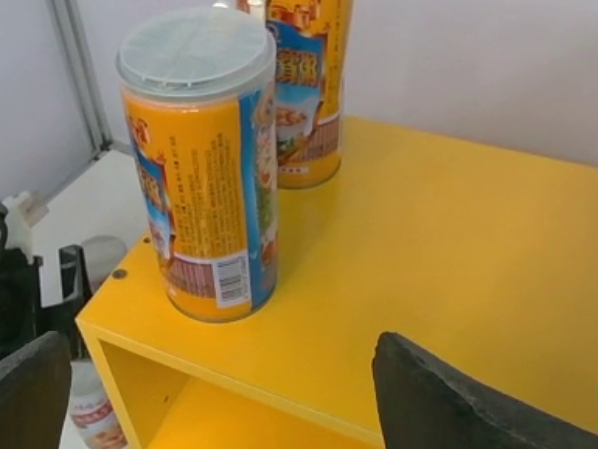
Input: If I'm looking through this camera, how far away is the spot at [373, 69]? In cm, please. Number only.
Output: 73.8
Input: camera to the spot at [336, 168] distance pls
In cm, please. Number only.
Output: 41.3
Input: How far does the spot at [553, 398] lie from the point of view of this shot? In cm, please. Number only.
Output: 29.5
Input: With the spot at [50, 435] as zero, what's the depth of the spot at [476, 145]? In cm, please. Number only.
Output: 31.5
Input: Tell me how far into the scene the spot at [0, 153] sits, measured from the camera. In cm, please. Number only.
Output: 88.1
